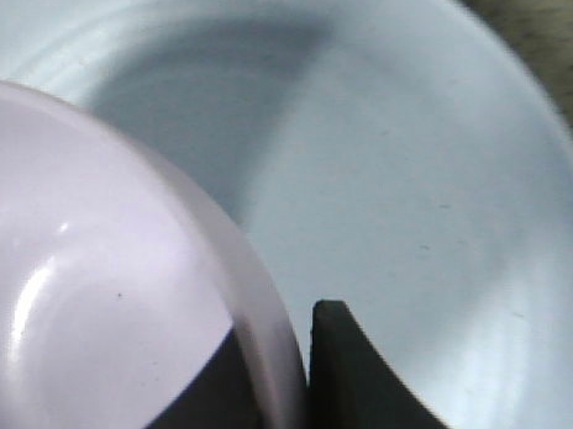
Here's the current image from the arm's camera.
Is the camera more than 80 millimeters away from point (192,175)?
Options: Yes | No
Yes
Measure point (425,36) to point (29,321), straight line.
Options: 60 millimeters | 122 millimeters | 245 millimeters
122 millimeters
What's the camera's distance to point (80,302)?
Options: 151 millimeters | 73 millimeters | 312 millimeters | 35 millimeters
151 millimeters
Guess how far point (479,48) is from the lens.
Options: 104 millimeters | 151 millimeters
151 millimeters
